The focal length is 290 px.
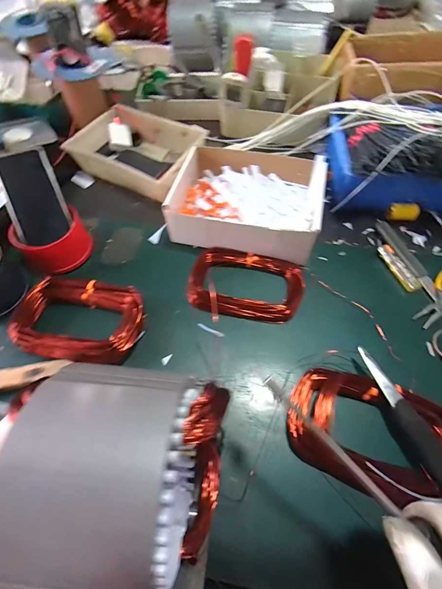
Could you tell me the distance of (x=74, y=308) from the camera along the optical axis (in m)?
0.456

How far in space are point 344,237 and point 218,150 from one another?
28.3 cm

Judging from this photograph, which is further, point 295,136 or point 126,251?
point 295,136

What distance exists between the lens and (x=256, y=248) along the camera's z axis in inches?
19.09

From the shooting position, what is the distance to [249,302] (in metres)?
0.450

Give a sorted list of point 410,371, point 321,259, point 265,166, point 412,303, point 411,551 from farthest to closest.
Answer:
point 265,166 → point 321,259 → point 412,303 → point 410,371 → point 411,551

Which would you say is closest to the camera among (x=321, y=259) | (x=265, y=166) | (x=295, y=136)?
(x=321, y=259)

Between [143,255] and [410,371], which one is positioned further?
[143,255]

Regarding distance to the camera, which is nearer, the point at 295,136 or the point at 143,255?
the point at 143,255

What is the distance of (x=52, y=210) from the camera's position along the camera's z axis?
0.492 metres

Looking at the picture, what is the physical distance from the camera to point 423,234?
20.61 inches

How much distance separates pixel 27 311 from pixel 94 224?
0.196 m

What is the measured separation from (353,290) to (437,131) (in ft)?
0.925

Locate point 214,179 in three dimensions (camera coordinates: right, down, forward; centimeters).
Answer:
(-1.1, -20.6, 53.0)

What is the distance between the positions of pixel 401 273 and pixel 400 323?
88 millimetres

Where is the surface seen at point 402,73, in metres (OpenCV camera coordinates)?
(0.344, -0.420, 0.561)

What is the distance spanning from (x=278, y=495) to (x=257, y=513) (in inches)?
1.17

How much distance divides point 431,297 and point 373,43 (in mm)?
538

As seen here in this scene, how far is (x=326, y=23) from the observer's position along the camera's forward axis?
0.652 meters

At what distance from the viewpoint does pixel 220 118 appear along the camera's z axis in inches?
25.85

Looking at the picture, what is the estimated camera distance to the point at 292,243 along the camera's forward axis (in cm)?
45.9

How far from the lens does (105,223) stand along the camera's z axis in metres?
0.547

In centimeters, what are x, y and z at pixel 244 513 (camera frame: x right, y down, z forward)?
(2.6, 24.2, 32.1)
